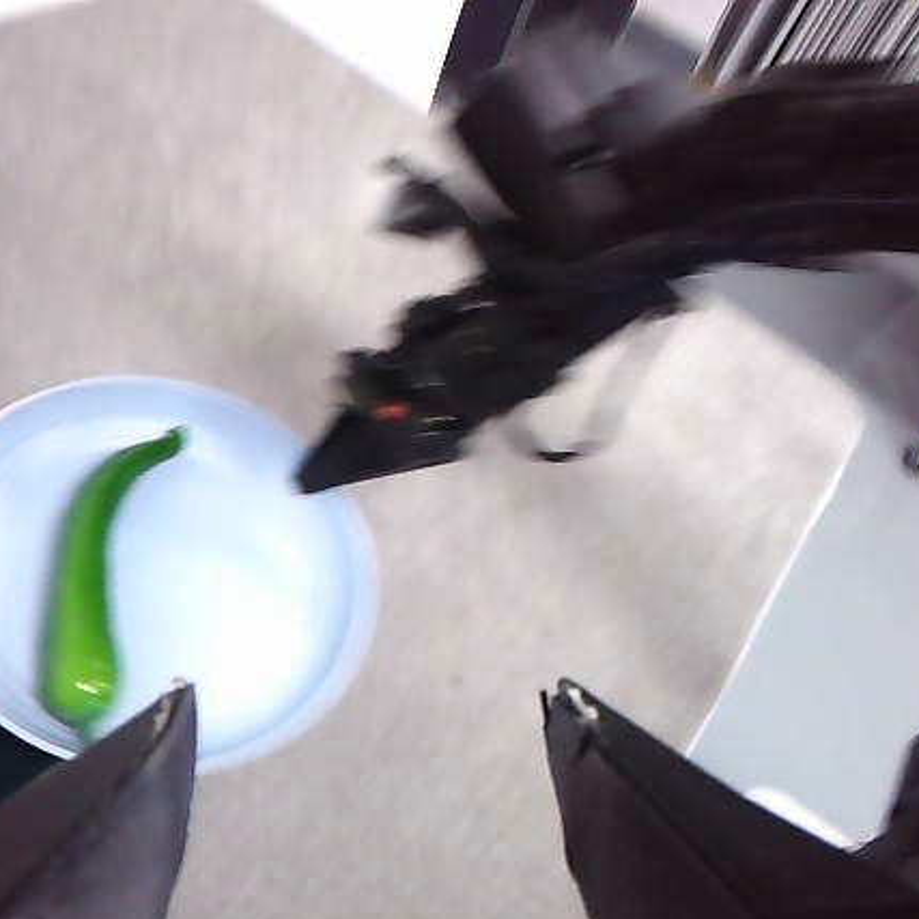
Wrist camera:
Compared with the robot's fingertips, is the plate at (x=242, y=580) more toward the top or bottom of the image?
top
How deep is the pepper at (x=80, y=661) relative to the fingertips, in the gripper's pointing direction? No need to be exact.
29 cm
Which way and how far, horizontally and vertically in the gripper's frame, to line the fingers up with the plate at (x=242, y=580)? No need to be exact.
left by 7 cm, down by 15 cm
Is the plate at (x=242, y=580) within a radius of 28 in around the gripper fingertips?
yes
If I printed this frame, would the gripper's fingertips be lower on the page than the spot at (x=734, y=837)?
no
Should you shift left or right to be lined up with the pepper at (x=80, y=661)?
left
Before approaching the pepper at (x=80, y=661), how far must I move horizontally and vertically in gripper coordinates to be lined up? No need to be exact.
left by 14 cm, down by 15 cm
